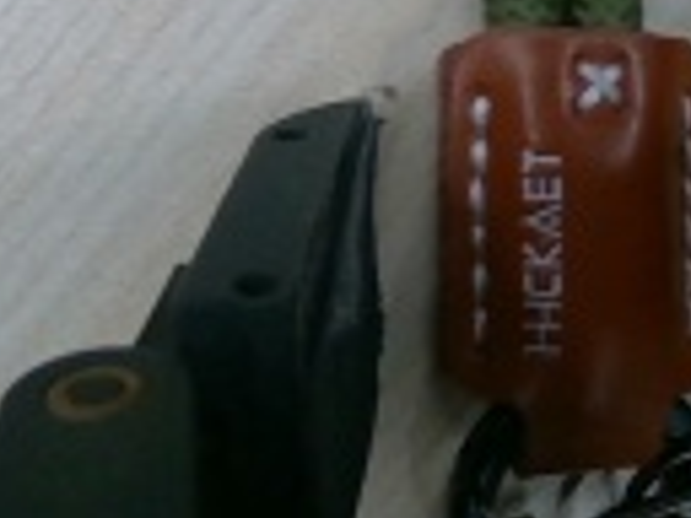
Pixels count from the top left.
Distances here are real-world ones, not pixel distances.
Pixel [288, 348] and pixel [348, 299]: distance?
Going straight from pixel [288, 348] to pixel [348, 299] covers 1.5 cm.
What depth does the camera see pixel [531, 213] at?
Pixel [531, 213] appears at a camera distance of 10.2 cm.
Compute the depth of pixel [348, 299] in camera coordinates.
The camera sees pixel [348, 299] at a depth of 8.3 cm.
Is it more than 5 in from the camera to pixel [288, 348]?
nope
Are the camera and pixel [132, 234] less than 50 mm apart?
nope
